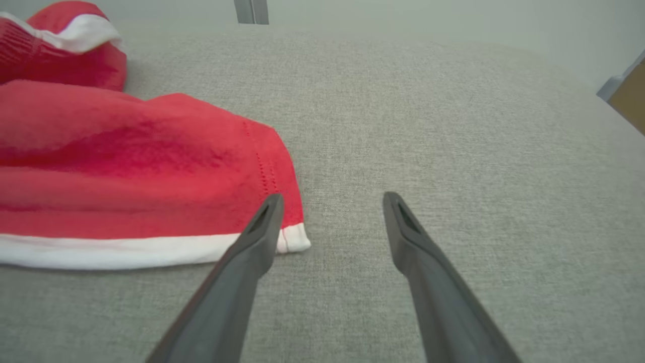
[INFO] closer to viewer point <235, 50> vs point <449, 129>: Point <449, 129>
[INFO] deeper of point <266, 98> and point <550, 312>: Point <266, 98>
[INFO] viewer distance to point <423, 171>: 16.7 cm
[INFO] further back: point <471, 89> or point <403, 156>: Point <471, 89>
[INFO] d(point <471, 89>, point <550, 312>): 20.0 cm
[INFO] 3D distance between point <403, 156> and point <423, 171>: 1.7 cm
